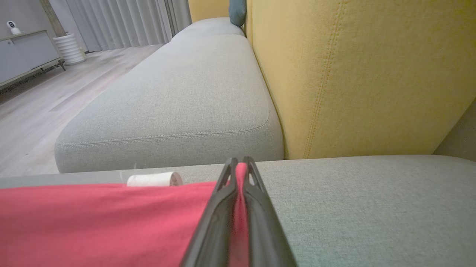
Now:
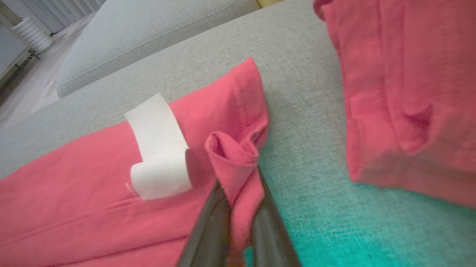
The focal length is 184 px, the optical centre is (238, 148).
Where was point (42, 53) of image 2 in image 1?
[70, 65]
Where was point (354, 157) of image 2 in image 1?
out of view
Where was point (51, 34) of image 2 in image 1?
[86, 52]
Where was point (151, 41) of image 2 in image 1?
[169, 137]
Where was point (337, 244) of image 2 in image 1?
out of view
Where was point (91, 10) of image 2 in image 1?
[131, 45]
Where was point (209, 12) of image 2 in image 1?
[233, 128]
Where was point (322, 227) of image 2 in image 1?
out of view
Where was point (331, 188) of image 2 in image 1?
out of view
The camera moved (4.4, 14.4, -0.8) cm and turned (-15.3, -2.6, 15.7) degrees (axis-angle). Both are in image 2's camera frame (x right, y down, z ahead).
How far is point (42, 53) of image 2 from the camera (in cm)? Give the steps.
In image 1: (70, 65)
Lens distortion: too large to triangulate
Depth: about 226.0 cm
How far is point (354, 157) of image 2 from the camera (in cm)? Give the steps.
In image 1: out of view, so can't triangulate
Depth: about 8.5 cm
